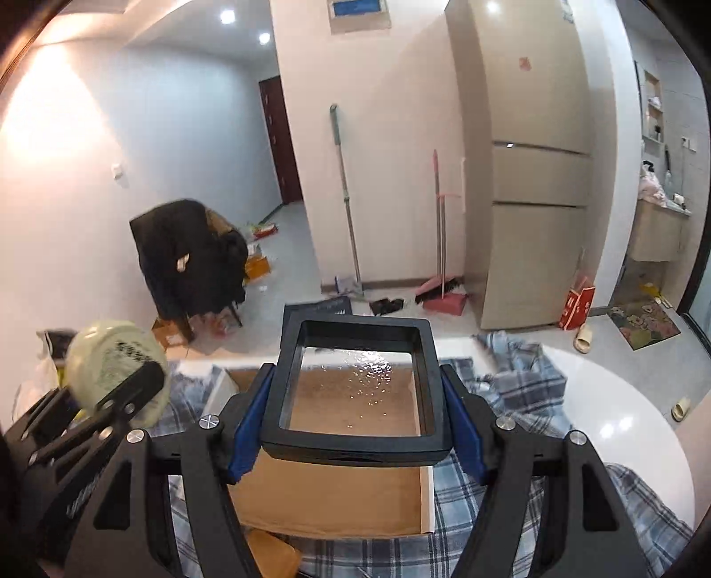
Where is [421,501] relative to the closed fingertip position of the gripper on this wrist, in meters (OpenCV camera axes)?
(0.060, 0.153, 0.066)

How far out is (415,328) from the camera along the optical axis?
12.5 centimetres

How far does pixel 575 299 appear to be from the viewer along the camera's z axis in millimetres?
1098

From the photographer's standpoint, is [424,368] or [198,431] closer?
[198,431]

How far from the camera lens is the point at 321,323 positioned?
12.5 centimetres

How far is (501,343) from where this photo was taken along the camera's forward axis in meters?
0.330

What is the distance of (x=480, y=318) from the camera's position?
130.7 centimetres

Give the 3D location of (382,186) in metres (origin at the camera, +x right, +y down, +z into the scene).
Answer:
(0.154, -0.607, 1.421)

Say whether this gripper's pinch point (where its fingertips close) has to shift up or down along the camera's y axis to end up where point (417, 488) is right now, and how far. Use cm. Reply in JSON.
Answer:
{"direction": "down", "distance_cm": 14.8}

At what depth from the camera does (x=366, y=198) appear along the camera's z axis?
57.95 inches

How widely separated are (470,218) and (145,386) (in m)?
1.499

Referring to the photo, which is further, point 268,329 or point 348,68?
point 268,329

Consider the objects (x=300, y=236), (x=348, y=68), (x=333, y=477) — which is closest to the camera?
(x=333, y=477)

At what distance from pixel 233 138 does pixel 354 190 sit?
234.0 centimetres

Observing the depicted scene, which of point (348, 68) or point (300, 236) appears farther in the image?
point (300, 236)

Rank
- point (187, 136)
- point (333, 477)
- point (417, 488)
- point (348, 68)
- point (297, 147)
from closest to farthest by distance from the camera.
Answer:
point (417, 488) → point (333, 477) → point (348, 68) → point (297, 147) → point (187, 136)

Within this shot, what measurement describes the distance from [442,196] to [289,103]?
972 millimetres

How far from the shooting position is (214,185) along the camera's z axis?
2416 mm

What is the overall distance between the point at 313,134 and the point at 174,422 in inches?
57.69

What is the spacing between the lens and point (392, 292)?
5.683 feet

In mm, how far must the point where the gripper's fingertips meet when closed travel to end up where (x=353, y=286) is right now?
1633

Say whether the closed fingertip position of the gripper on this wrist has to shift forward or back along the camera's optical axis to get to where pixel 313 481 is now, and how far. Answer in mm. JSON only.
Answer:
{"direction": "forward", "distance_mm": 99}

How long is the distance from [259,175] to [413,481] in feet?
12.923

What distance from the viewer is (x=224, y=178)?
258.6 centimetres

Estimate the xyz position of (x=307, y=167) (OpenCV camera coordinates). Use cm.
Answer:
(-26.4, -72.8, 140.7)

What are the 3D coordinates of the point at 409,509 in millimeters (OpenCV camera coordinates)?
(51, 197, 194)

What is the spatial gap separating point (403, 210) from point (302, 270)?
1.034 metres
